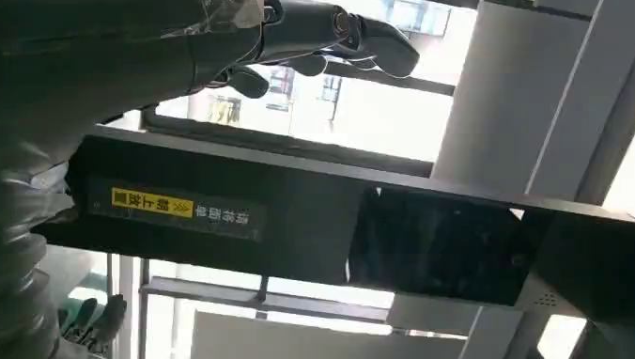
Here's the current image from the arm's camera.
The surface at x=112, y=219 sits 18 inches from the camera.
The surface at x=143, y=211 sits 18 inches from the camera.
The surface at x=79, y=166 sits 18 inches from the camera.
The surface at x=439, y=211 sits 18 inches from the camera.
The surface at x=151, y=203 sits 18 inches from the camera.
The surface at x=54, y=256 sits 24 inches from the camera.
